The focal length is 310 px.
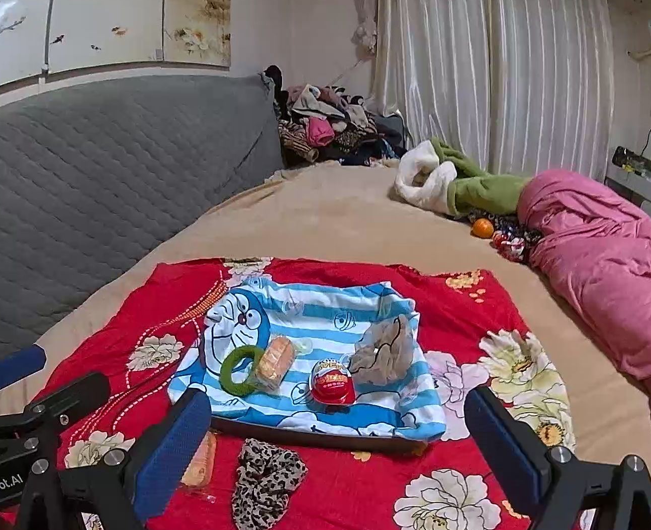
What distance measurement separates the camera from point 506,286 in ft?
1.936

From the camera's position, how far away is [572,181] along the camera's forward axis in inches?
23.57

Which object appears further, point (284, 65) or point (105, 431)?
point (284, 65)

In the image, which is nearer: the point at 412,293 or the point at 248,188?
the point at 412,293

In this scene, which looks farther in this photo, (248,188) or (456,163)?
(248,188)

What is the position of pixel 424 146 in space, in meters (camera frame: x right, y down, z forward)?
(0.368, -0.460, 1.075)

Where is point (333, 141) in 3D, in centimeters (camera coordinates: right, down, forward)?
(4.0, -75.7, 178.1)

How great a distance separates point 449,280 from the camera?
0.585 m

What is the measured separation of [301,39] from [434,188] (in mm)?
2231

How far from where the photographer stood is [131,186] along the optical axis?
80.6cm

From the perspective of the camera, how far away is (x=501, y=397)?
0.335 m

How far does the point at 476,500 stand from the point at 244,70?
2.175 m

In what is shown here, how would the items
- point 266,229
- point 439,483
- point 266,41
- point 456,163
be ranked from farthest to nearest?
point 266,41 > point 456,163 > point 266,229 > point 439,483

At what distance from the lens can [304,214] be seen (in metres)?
0.988

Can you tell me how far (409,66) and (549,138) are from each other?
4.357 feet

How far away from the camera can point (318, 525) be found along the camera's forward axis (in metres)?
0.216

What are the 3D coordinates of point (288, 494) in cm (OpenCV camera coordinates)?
(-3.9, 22.3, 24.2)

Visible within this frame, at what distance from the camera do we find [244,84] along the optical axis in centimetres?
146.9

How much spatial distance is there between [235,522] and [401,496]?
176 millimetres

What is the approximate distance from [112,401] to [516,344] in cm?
62.9

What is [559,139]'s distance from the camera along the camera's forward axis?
1.960 m

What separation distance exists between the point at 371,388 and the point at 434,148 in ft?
3.230

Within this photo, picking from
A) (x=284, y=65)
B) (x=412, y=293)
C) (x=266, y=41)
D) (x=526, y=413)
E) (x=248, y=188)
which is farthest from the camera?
(x=284, y=65)
